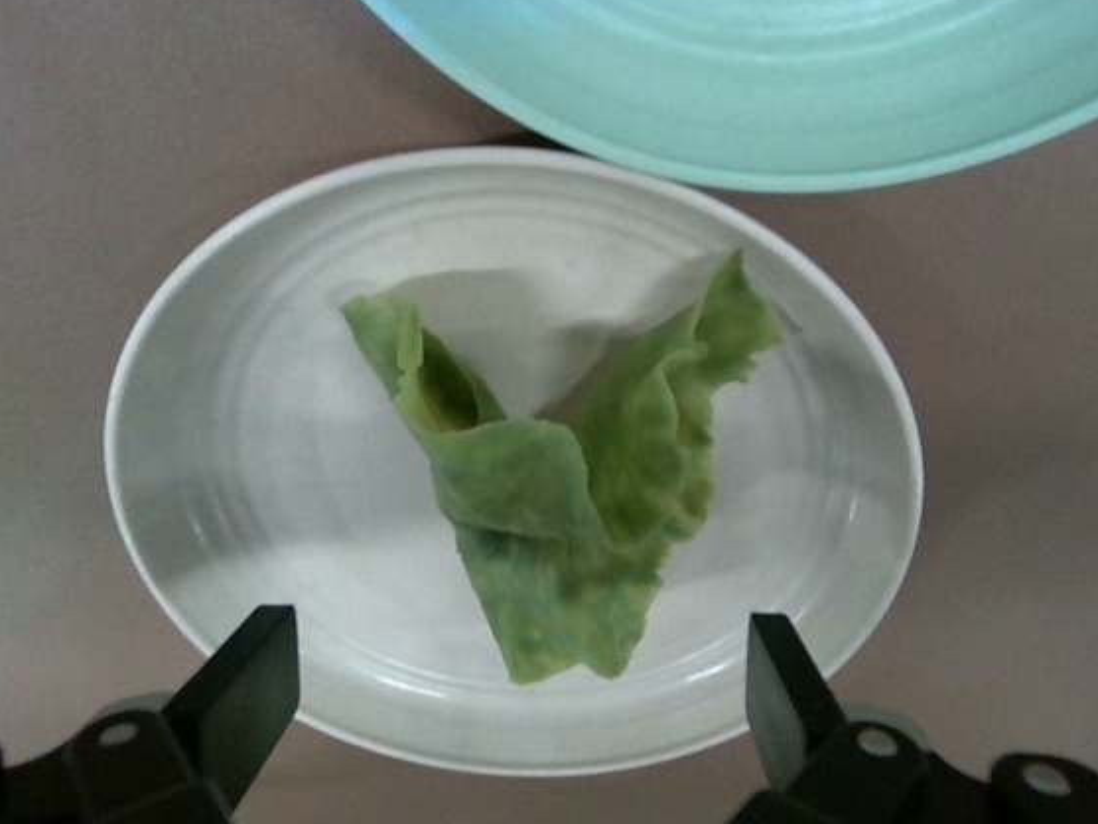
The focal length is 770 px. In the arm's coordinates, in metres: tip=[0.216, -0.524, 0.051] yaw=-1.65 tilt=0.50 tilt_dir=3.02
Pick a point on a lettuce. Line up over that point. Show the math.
Lettuce: at (566, 491)
Going straight down, the gripper lands at: (528, 587)
Offset right in the image ~ 0.010 m
Offset up in the image ~ 0.041 m
Image right, in the arm's axes = (cos(yaw), sin(yaw)) = (cos(-1.65), sin(-1.65)) = (-0.079, -0.997)
Image up, in the arm's axes = (-sin(yaw), cos(yaw)) = (0.997, -0.079)
Move = offset right * image right + offset up * image up = 0.010 * (-0.079, -0.997) + 0.041 * (0.997, -0.079) = (0.040, -0.013) m
New position = tip + move = (0.216, -0.524) + (0.040, -0.013) = (0.256, -0.537) m
Length of the move = sqrt(0.040**2 + (-0.013)**2) = 0.042 m
Lined up before the move (within 0.02 m)? 0.042 >= 0.02, so no
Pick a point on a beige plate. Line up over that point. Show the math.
Beige plate: at (233, 412)
Going straight down, the gripper lands at: (528, 587)
Offset right in the image ~ -0.074 m
Offset up in the image ~ 0.027 m
Image right, in the arm's axes = (cos(yaw), sin(yaw)) = (cos(-1.65), sin(-1.65)) = (-0.079, -0.997)
Image up, in the arm's axes = (-sin(yaw), cos(yaw)) = (0.997, -0.079)
Move = offset right * image right + offset up * image up = -0.074 * (-0.079, -0.997) + 0.027 * (0.997, -0.079) = (0.033, 0.072) m
New position = tip + move = (0.216, -0.524) + (0.033, 0.072) = (0.249, -0.452) m
Length of the move = sqrt(0.033**2 + 0.072**2) = 0.079 m
Lined up before the move (within 0.02 m)? 0.079 >= 0.02, so no
